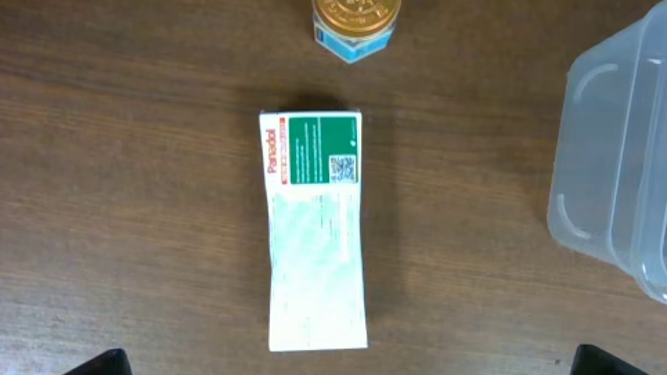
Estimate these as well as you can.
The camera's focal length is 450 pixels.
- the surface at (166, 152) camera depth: 254 mm
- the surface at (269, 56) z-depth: 254 mm
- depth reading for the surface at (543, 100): 256 mm
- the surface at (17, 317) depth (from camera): 254 mm
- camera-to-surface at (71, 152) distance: 253 mm
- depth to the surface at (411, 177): 255 mm
